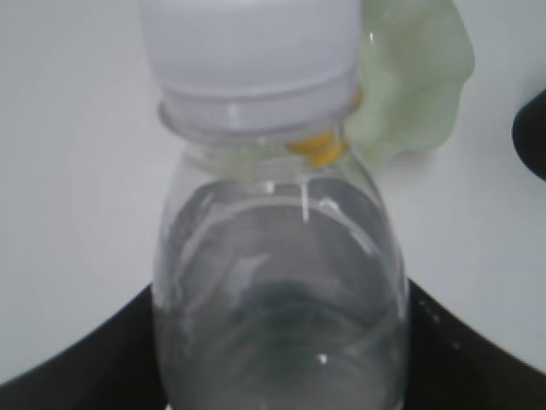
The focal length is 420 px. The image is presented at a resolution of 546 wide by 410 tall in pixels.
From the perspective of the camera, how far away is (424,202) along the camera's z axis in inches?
12.60

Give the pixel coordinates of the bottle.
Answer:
[277,291]

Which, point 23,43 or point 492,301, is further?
point 23,43

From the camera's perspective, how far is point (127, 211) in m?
0.305

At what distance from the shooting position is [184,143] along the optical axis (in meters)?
0.326

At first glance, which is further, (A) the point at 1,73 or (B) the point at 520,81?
(B) the point at 520,81

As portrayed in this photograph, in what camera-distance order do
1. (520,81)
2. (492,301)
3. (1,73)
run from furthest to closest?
(520,81) → (1,73) → (492,301)

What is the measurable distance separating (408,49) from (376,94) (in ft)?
0.135

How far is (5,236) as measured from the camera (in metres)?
0.294

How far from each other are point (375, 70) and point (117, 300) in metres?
0.267

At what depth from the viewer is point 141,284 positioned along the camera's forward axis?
28.9 cm

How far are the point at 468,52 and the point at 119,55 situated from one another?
10.54 inches

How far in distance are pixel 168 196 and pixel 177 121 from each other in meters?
0.065

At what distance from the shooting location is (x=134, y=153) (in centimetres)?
31.9

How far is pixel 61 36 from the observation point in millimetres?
347

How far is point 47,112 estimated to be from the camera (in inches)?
12.83

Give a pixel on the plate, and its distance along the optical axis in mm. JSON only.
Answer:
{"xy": [418, 85], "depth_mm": 324}

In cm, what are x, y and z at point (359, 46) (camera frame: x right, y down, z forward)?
(7.3, -12.2, 35.6)

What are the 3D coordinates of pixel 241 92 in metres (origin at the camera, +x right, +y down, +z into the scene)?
(-0.026, -0.078, 0.336)
